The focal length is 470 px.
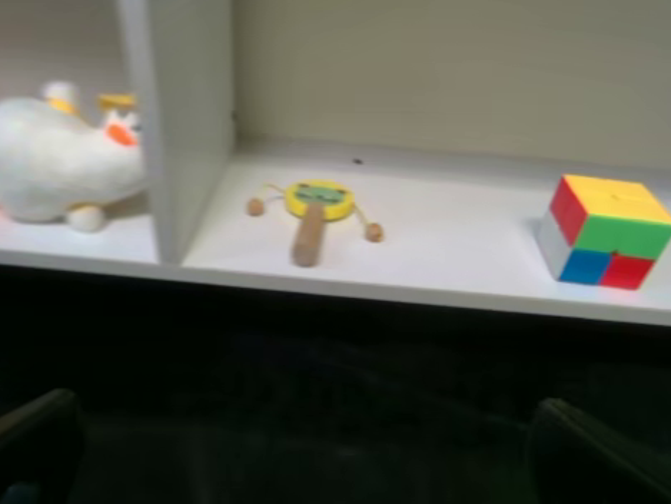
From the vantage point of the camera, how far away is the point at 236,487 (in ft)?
0.869

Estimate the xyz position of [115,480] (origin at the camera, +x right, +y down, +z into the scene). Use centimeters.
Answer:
(-12.7, 13.2, 26.0)

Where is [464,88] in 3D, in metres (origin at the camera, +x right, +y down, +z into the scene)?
(0.111, -0.142, 0.413)

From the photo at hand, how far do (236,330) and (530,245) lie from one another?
0.225m

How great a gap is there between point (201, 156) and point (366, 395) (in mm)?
200

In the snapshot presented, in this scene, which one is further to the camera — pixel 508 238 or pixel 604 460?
pixel 508 238

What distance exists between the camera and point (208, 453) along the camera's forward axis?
0.280 meters

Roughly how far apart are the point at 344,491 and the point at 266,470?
47mm

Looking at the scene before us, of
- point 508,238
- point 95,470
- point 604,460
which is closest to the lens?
point 604,460

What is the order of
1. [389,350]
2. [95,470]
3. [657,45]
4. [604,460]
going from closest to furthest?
[604,460], [95,470], [389,350], [657,45]

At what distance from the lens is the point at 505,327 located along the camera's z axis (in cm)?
39.6

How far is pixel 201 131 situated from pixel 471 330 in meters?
0.260

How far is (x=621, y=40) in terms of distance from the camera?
391 millimetres

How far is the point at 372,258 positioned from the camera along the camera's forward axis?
11.88 inches

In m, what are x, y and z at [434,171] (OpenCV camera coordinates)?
(0.086, -0.071, 0.416)

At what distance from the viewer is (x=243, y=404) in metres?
0.311

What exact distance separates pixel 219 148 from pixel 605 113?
0.334 metres

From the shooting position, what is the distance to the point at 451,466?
29.0 cm

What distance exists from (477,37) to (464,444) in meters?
0.312

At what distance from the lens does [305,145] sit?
440mm

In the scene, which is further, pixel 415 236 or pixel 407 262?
pixel 415 236

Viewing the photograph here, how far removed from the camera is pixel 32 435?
75mm
